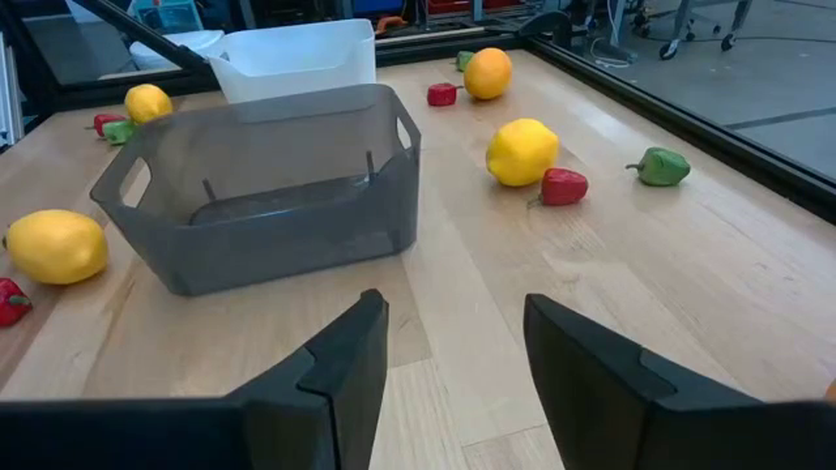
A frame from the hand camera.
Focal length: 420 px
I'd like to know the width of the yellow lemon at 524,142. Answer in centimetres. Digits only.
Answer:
5.7
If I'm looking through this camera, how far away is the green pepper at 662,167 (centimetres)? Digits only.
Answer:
33.9
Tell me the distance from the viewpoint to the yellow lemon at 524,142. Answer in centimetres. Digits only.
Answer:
33.4
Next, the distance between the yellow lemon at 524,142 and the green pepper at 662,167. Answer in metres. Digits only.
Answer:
0.116
